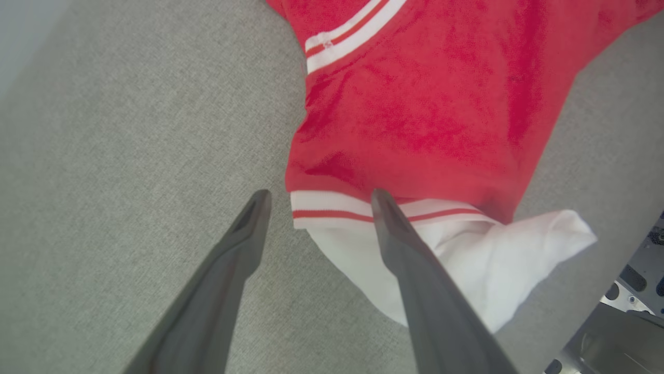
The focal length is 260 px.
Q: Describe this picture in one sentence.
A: Two dark gripper fingers reach over a red piece of cloth with white trim and a white piece of cloth, lying on a grey surface.
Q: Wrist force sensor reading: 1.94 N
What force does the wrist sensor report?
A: 1.94 N
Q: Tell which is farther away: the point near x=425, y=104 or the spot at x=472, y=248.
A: the point near x=425, y=104
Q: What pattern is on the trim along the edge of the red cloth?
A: Red and white stripes
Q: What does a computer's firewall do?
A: It monitors network traffic and blocks connections that break its security rules.
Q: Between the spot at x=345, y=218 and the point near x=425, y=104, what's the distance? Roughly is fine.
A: 0.08 m
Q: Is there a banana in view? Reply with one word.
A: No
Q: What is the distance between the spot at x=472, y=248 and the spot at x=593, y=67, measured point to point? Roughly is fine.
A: 0.17 m
